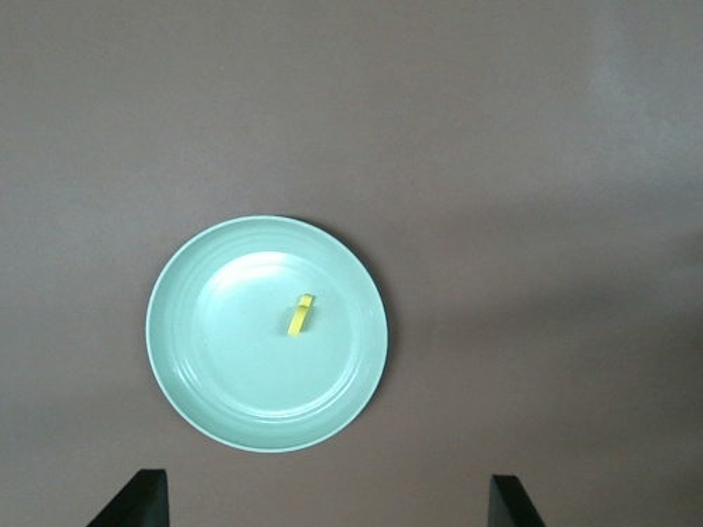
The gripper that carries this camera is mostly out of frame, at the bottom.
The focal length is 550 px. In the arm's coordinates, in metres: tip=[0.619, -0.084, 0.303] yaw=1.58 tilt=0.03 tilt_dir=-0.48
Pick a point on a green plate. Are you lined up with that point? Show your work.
Green plate: pixel (262, 388)
Spot straight below the gripper: (357, 329)
Gap right in the image ≈ -0.084 m
Gap up in the image ≈ -0.051 m
Image right, in the arm's axes = (cos(yaw), sin(yaw)) = (cos(1.58), sin(1.58)) = (-0.009, 1.000)
Image up, in the arm's axes = (-sin(yaw), cos(yaw)) = (-1.000, -0.009)
Move = gap right · image right + gap up · image up = -0.084 · (-0.009, 1.000) + (-0.051) · (-1.000, -0.009) = (0.052, -0.084) m
Goal = tip + move = (0.619, -0.084) + (0.052, -0.084) = (0.671, -0.168) m
Distance to move = √(0.052² + (-0.084)²) = 0.099 m
Lined up (within 0.02 m)? 0.099 ≥ 0.02, so no
